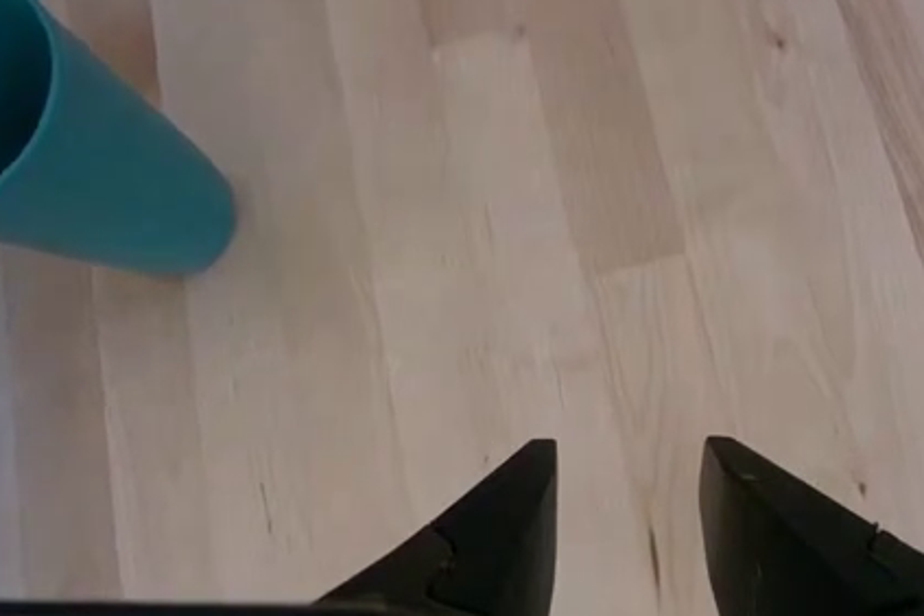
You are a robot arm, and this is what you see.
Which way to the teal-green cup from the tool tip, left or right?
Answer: left
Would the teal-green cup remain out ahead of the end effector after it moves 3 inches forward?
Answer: yes
